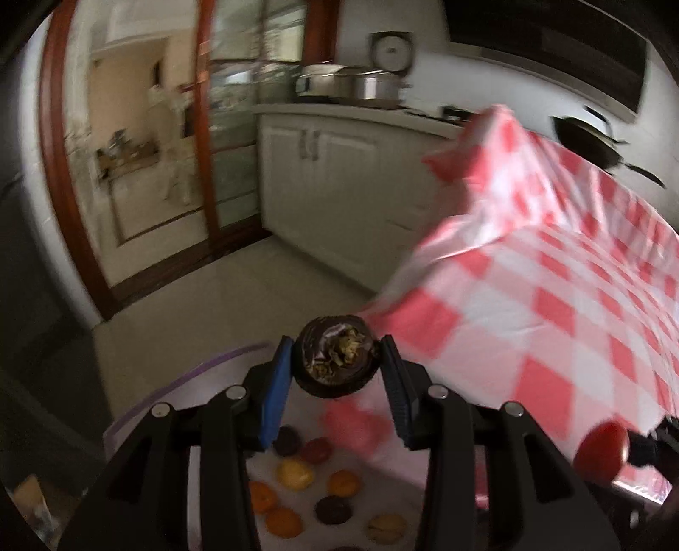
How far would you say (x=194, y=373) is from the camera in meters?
0.24

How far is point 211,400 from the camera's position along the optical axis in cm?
7.0

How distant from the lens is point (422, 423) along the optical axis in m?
0.07

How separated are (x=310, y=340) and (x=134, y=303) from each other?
1364 mm

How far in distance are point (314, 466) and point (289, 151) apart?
1.12 metres

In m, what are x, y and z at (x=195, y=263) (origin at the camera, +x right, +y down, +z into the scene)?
(-0.784, -0.085, 1.279)

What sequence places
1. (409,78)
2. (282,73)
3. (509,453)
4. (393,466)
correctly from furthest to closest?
(282,73)
(409,78)
(393,466)
(509,453)

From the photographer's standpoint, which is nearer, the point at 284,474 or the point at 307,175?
the point at 284,474

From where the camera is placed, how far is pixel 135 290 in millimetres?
1059

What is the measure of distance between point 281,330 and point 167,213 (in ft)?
4.08

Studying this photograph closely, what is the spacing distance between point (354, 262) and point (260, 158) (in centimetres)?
73.2

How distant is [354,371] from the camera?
10.3cm

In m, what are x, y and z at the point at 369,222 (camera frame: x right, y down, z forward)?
(0.109, -0.204, 0.921)

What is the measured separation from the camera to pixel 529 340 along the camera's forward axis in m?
0.16

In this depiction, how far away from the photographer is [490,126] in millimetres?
237

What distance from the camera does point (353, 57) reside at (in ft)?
3.46

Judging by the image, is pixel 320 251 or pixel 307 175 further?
pixel 320 251

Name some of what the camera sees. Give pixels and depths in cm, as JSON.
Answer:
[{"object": "white tray", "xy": [204, 382], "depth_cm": 25.6}]
